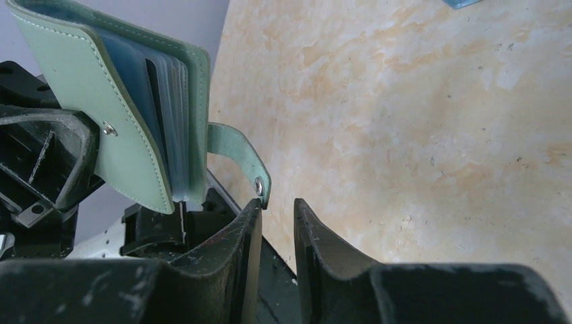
Is it the case that the surface at (1, 133) is closer to the camera than the surface at (413, 75)? yes
How far from the camera would you say the surface at (492, 188) is? Answer in a sentence. From the lens, the surface at (492, 188) is about 7.3 inches away.
How far does the surface at (271, 302) sit from the surface at (492, 188)? Answer in a sentence. The surface at (271, 302) lies at a distance from the surface at (492, 188) of about 11.0 inches.
Compare the depth of the surface at (184, 35) and the surface at (471, 173). Which is farther? Answer in a sentence. Out of the surface at (184, 35) and the surface at (471, 173), the one further from the camera is the surface at (184, 35).
How far is the surface at (37, 256) from where the picture was taken? Answer in a sentence. From where the picture was taken, the surface at (37, 256) is about 11.2 inches away.
